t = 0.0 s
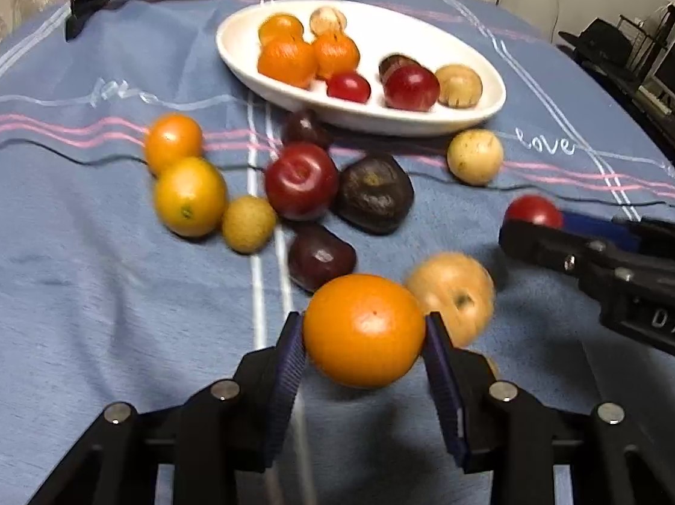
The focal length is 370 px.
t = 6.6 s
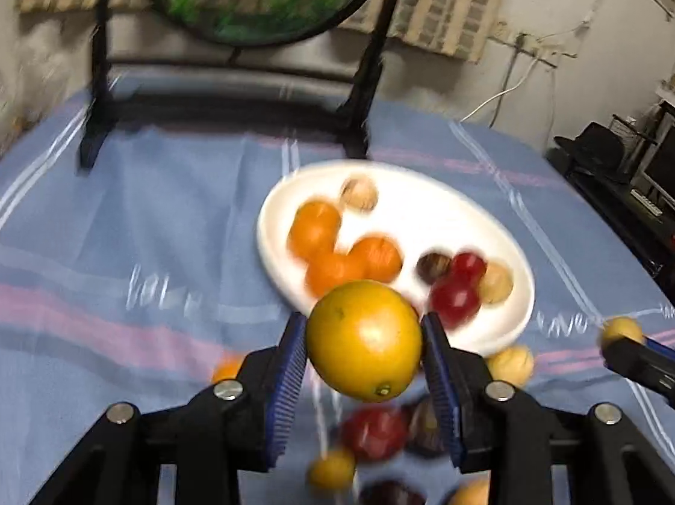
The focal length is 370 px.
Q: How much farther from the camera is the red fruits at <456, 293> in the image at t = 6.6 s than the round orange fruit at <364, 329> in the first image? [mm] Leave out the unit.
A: 166
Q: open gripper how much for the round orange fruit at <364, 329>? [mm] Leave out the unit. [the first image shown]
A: 38
